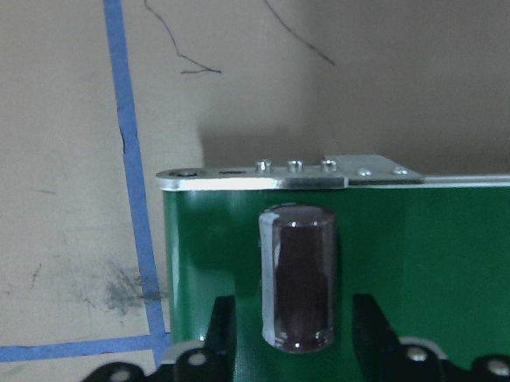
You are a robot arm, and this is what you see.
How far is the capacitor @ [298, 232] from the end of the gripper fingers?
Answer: 3.4 cm.
